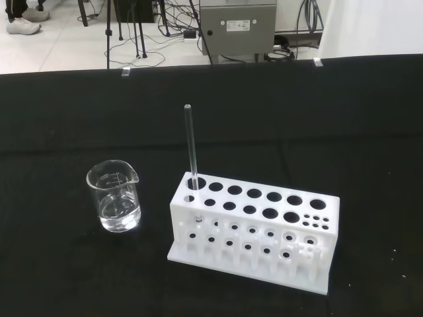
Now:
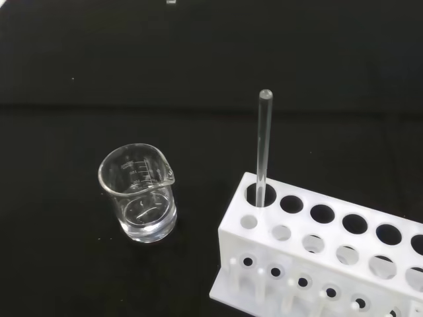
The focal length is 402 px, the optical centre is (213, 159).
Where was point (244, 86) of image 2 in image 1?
[183, 129]
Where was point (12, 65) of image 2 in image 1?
[1, 126]
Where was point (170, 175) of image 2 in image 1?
[136, 176]
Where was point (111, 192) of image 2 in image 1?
[97, 188]
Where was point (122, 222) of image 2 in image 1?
[101, 218]
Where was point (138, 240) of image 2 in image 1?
[114, 231]
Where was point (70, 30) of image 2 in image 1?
[46, 98]
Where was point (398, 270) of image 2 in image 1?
[278, 213]
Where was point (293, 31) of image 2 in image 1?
[217, 91]
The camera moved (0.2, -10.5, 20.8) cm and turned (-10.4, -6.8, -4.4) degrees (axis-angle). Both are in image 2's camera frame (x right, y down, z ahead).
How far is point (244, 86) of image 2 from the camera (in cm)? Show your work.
Same point in image 1: (183, 129)
Lens distortion: small
Without the rotation = (183, 129) rotated by (10.4, 6.8, 4.4) degrees = (236, 53)
Parallax in y = 53 - 86 = -33 px
Pixels from centre = 53 - 159 = -106 px
Depth = (focal length * move down - pixels from centre * move ahead) / parallax = (402 * (-10.5) - (-106) * 20.8) / (-33) = (-4221 - (-2204.8)) / (-33) = -2016.2 / (-33) = 61.1 cm
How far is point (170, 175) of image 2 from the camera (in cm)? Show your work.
Same point in image 1: (136, 176)
Lens distortion: small
Without the rotation = (136, 176) rotated by (10.4, 6.8, 4.4) degrees = (186, 99)
Parallax in y = 99 - 175 = -76 px
Pixels from centre = 99 - 159 = -60 px
Depth = (focal length * move down - pixels from centre * move ahead) / parallax = (402 * (-10.5) - (-60) * 20.8) / (-76) = (-4221 - (-1248)) / (-76) = -2973 / (-76) = 39.1 cm
